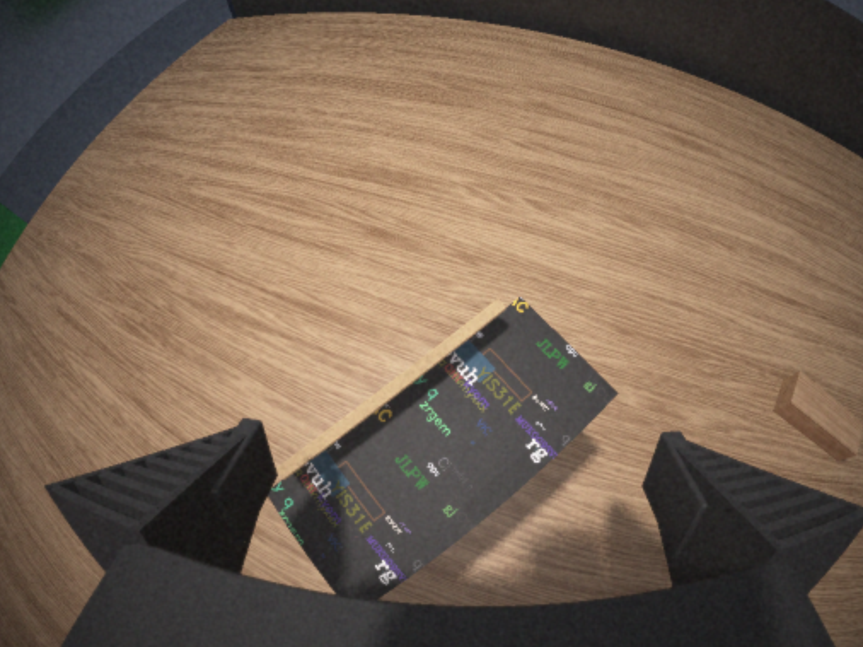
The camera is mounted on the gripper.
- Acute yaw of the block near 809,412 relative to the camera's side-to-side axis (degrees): 40°
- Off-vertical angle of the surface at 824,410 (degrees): 90°
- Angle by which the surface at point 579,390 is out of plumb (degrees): 90°
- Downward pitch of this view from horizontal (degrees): 65°
